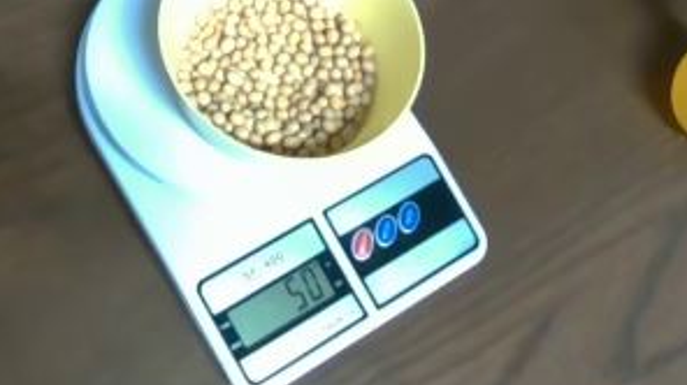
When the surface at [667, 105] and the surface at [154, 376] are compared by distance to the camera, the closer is the surface at [154, 376].
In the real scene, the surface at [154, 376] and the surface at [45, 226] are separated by 9.1 cm, point to point.
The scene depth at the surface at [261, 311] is 35.6 cm.
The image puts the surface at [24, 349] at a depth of 33.6 cm.
